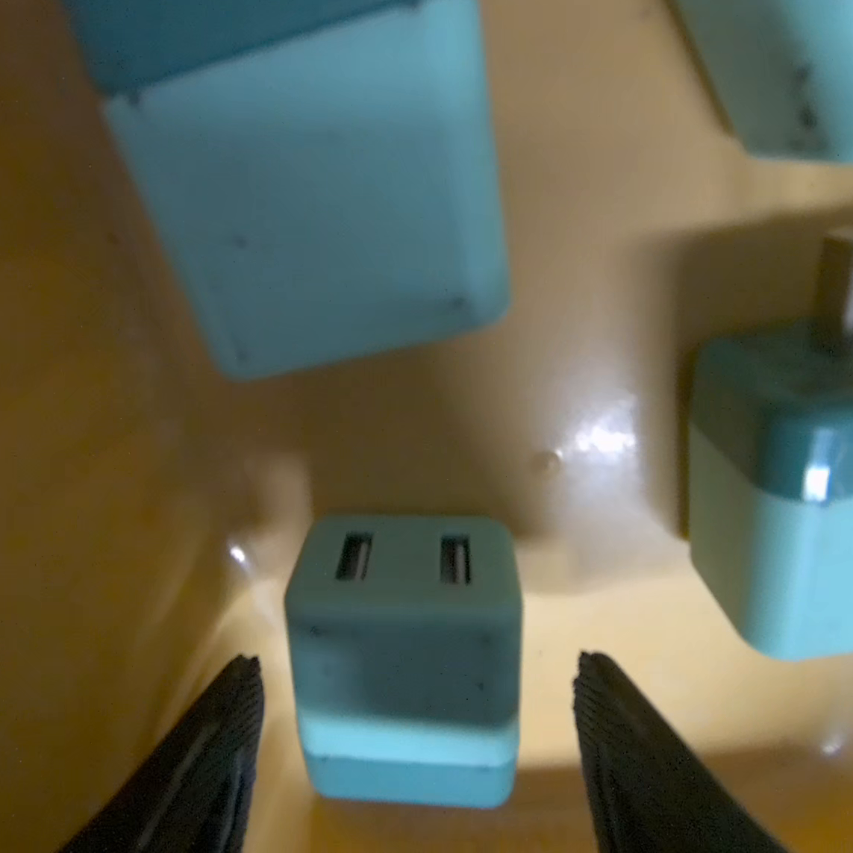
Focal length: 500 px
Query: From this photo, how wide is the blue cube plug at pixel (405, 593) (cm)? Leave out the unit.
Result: 3.8
